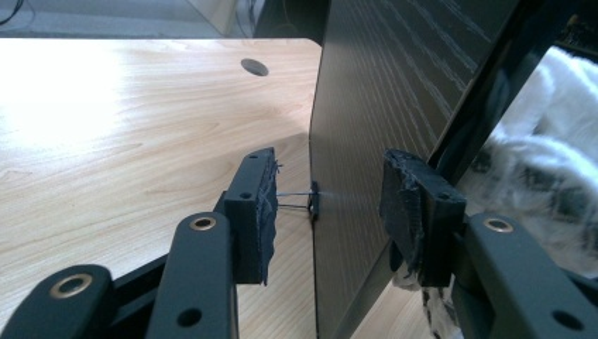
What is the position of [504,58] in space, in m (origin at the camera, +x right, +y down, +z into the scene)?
(0.046, -0.025, 0.068)

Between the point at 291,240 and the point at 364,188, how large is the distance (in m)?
0.154

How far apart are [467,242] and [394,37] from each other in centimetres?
11.8

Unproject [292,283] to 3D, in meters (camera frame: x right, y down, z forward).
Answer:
(-0.006, 0.105, 0.282)

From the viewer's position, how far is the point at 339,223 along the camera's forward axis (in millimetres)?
227

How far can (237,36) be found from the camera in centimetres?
201.3

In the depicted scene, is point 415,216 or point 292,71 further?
point 292,71

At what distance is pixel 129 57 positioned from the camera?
15.61 inches

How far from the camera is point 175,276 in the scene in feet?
0.184

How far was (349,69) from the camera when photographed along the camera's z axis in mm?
246

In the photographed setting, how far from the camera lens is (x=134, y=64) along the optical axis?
0.391m

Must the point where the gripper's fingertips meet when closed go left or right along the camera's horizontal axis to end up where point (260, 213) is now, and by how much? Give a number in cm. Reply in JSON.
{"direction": "left", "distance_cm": 2.0}

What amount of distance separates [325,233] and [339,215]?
0.048m

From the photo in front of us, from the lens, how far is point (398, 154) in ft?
0.333

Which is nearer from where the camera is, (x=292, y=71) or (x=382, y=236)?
(x=382, y=236)

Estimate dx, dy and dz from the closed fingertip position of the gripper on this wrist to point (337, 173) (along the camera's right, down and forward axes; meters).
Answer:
(0.022, 0.001, 0.136)

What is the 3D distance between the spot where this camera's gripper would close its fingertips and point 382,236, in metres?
0.044

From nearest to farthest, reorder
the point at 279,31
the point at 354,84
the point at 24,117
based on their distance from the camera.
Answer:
the point at 354,84
the point at 24,117
the point at 279,31

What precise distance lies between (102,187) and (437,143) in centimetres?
27.6

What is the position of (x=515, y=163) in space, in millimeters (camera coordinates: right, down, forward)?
(72, -2, 101)

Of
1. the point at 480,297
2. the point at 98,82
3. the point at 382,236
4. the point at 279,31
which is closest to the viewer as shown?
the point at 480,297

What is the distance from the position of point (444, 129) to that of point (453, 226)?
2.7cm

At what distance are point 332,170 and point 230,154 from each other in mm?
138

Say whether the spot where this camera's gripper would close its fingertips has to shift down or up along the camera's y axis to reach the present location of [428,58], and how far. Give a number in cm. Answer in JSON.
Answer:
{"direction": "up", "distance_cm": 3.8}

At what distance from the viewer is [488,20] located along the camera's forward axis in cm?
7.1

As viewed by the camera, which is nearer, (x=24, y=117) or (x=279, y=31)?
(x=24, y=117)

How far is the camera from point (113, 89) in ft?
1.137
